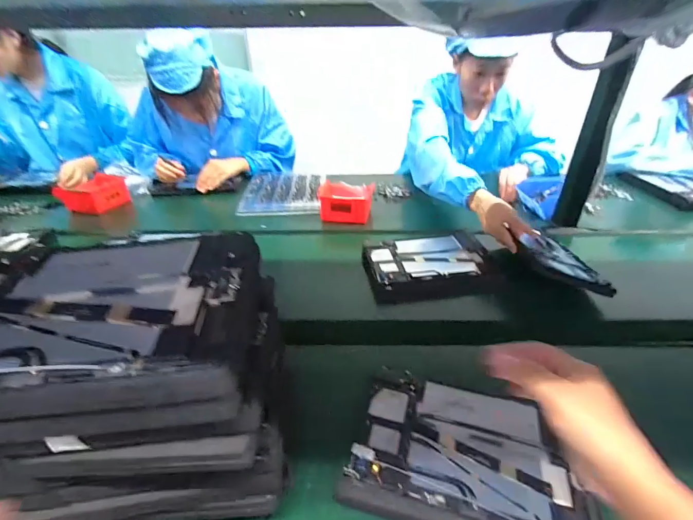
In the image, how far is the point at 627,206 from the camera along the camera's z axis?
1138 millimetres

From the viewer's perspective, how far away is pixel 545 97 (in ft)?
3.323

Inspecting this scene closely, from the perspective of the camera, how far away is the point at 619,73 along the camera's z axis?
63.9cm

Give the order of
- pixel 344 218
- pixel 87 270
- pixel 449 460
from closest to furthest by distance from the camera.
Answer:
pixel 87 270, pixel 449 460, pixel 344 218

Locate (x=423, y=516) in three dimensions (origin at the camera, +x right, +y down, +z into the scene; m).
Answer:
(0.073, 0.245, 0.345)

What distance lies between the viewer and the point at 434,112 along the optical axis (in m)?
0.963

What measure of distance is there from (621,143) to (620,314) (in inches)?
34.92

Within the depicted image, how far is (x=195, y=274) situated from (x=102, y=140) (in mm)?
1240

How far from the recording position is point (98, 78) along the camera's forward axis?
1127 millimetres

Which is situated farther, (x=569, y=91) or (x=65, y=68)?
(x=65, y=68)

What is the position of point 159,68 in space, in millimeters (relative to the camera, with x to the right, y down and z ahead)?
(-451, -462, 870)

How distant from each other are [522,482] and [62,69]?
1534mm

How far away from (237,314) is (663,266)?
1.777 metres

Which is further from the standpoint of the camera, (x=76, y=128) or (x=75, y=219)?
(x=76, y=128)

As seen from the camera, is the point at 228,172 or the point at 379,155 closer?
the point at 228,172

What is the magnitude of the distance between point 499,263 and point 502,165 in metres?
0.593

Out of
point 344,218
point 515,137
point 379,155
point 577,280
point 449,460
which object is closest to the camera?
point 449,460

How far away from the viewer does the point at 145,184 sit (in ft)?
3.483

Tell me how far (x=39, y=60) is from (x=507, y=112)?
1414mm

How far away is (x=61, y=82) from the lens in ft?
3.678

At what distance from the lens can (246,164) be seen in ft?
3.682

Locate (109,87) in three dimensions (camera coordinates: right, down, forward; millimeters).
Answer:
(-748, -544, 1141)

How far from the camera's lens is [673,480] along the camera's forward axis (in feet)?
0.668
